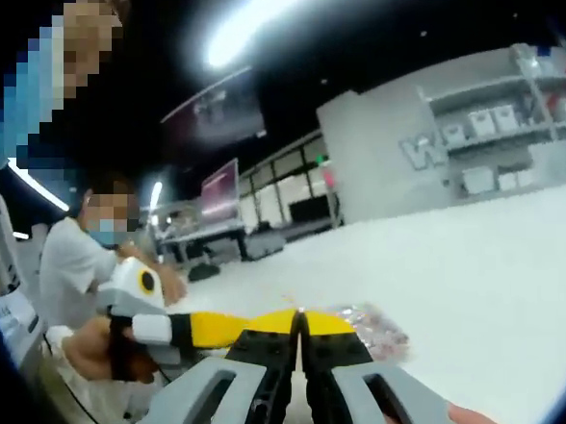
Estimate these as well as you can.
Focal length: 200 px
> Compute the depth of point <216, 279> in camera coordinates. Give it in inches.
21.4 in, roughly.
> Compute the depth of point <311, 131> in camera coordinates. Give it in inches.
147.1 in, roughly.
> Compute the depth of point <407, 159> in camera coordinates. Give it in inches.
88.3 in, roughly.
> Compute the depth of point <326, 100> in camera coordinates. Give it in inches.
122.2 in, roughly.
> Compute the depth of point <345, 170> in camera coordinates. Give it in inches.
118.9 in, roughly.
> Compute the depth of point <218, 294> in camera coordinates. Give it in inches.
15.7 in, roughly.
